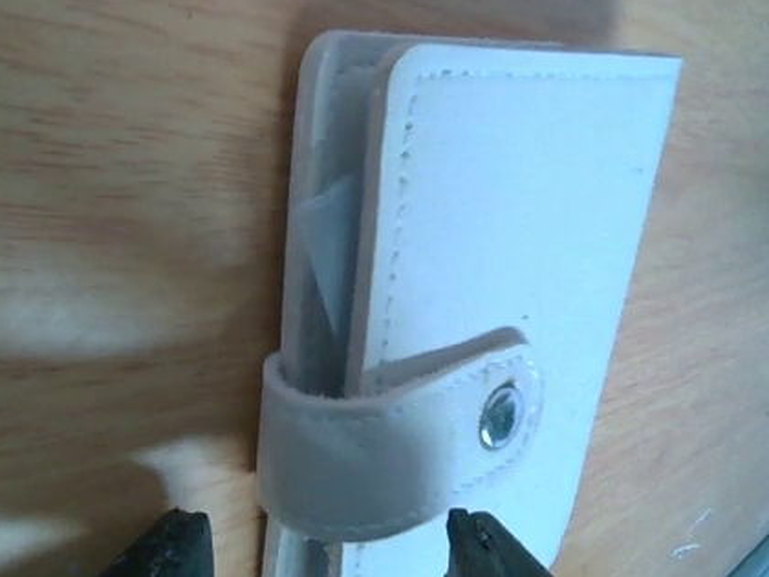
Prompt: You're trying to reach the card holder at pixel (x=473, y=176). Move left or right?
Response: The card holder at pixel (x=473, y=176)? right.

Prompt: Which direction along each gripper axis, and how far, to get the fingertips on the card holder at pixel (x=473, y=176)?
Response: Go 0.018 m right, 0.046 m up and 0.016 m forward.

